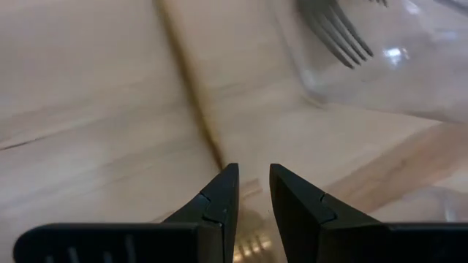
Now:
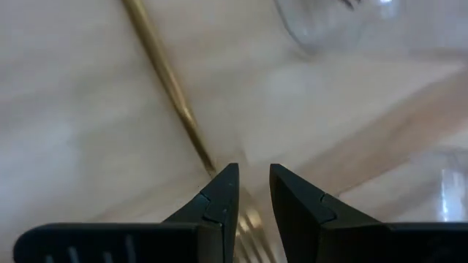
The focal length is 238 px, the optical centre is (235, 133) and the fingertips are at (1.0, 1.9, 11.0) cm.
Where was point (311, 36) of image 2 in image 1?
[318, 84]
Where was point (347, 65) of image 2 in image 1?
[350, 111]
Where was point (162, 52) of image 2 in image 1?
[201, 91]
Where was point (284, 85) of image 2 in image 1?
[296, 126]
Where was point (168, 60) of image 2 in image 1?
[204, 99]
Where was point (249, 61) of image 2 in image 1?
[268, 104]
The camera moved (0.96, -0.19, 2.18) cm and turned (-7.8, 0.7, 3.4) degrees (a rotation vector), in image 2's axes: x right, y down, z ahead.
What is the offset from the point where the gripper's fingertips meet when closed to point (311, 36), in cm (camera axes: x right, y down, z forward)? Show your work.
In image 1: (318, 84)
Lens distortion: small, but the shift is too small to rely on once the turn is undone
Estimated depth ≈ 12.3 cm
Right of the camera = (x - centre x) · depth / focal length = (311 - 235) · 12.3 / 238 = 3.9 cm
Down from the camera = (y - centre y) · depth / focal length = (36 - 133) · 12.3 / 238 = -5.0 cm
From the fingertips = (right, down, depth) - fingertips = (3.9, -5.0, 12.3) - (1.0, 1.9, 11.0) = (2.9, -6.9, 1.3) cm
Between the fingers? no
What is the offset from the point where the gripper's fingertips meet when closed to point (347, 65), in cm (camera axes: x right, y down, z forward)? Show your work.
In image 1: (350, 111)
Lens distortion: small
Without the rotation = (350, 111) rotated by (7.8, -0.7, -3.4) degrees = (347, 71)
Disparity in y = 71 - 65 = 6 px, too small to triangulate
Estimated depth ≈ 13.3 cm
Right of the camera = (x - centre x) · depth / focal length = (347 - 235) · 13.3 / 238 = 6.3 cm
Down from the camera = (y - centre y) · depth / focal length = (65 - 133) · 13.3 / 238 = -3.8 cm
From the fingertips = (right, down, depth) - fingertips = (6.3, -3.8, 13.3) - (1.0, 1.9, 11.0) = (5.3, -5.7, 2.3) cm
Between the fingers? no
